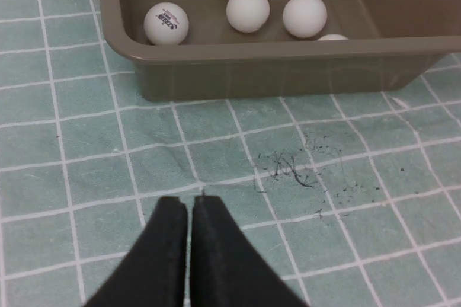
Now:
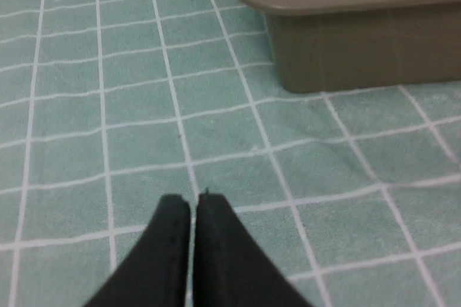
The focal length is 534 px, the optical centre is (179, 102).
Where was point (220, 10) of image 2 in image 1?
[96, 13]
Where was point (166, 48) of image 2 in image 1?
[49, 49]
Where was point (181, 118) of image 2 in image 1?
[59, 120]
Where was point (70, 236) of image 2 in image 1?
out of view
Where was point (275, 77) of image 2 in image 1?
[137, 86]
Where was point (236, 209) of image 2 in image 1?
[96, 201]
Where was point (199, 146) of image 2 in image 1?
[73, 147]
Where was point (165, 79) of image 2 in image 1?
[47, 81]
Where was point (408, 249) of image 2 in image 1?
hidden
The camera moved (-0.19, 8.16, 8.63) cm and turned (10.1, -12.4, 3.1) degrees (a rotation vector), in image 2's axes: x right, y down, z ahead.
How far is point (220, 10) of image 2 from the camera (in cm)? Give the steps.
In image 1: (96, 13)
Lens distortion: small
Corrected for the turn = (96, 13) rotated by (-10.1, 12.4, -3.1) degrees = (211, 110)
Parallax in y = 110 − 10 = 100 px
Pixels from centre = 110 − 102 = 8 px
Depth = (focal length × move down − pixels from centre × move ahead) / parallax = (534 × 8.16 − 8 × 8.63) / 100 = (4357.44 − 69.04) / 100 = 4288.4 / 100 = 42.9 cm
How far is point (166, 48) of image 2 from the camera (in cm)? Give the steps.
In image 1: (49, 49)
Lens distortion: small
Corrected for the turn = (49, 49) rotated by (-10.1, 12.4, -3.1) degrees = (167, 148)
Parallax in y = 148 − 48 = 100 px
Pixels from centre = 148 − 102 = 46 px
Depth = (focal length × move down − pixels from centre × move ahead) / parallax = (534 × 8.16 − 46 × 8.63) / 100 = (4357.44 − 396.98) / 100 = 3960.46 / 100 = 39.6 cm
